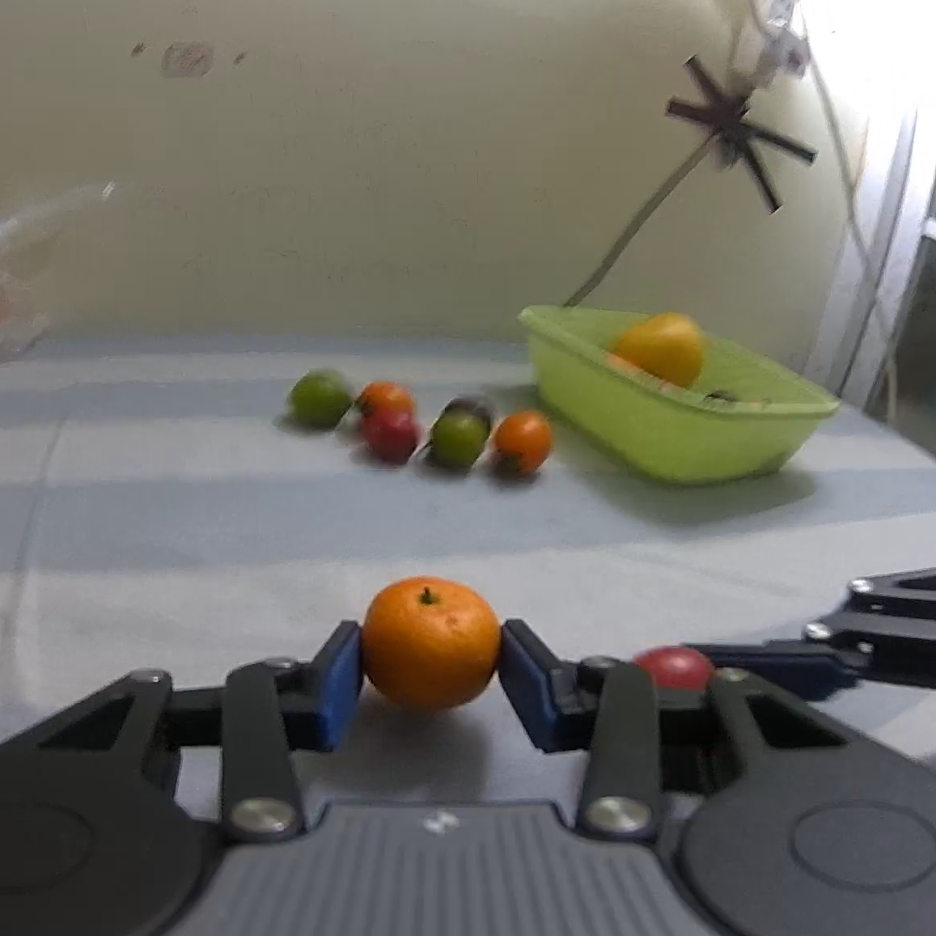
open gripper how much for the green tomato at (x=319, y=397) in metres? About 0.032 metres.
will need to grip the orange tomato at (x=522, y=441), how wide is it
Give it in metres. Roughly 0.030 metres.
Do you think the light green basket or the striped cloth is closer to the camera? Should be the striped cloth.
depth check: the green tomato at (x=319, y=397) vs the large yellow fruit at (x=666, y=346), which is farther The large yellow fruit.
